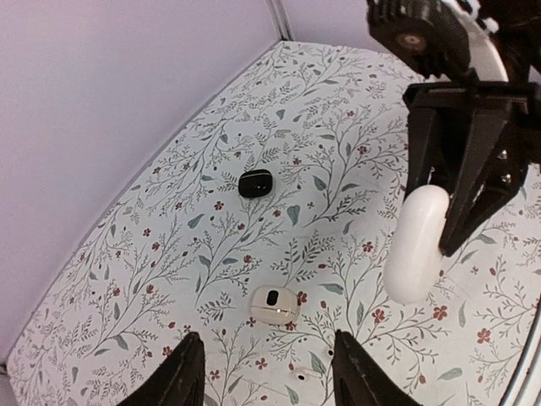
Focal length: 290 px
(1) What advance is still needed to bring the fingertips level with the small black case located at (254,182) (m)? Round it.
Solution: around 0.33 m
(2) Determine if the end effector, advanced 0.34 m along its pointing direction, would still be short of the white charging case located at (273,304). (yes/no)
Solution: no
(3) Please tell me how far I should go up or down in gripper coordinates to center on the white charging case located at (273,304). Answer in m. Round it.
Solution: down 0.16 m
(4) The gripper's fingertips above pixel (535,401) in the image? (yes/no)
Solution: yes
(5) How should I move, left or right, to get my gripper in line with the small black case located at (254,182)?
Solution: left
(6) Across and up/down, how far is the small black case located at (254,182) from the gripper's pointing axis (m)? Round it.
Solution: left 0.02 m, then down 0.07 m
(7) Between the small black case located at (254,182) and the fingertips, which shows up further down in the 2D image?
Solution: the fingertips
